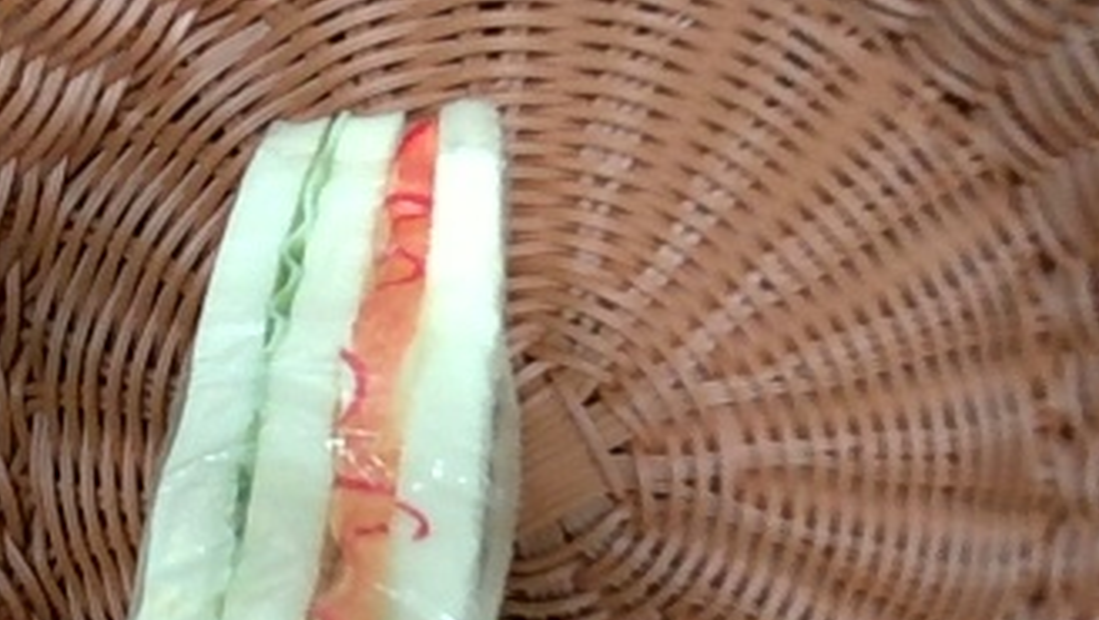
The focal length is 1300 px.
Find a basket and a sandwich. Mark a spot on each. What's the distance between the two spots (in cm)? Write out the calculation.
Basket: pixel (973, 370), depth ≈ 26.0 cm
Sandwich: pixel (309, 568), depth ≈ 18.8 cm
Difference in the image plane ≈ 12.9 cm
Depth difference = 26.0 − 18.8 = 7.2 cm
Total distance = √(difference in the image plane² + depth difference²) = √(12.9² + 7.2²) = 14.8 cm
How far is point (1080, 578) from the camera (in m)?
0.263
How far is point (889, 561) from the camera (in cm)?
26.6
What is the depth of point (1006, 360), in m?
0.260
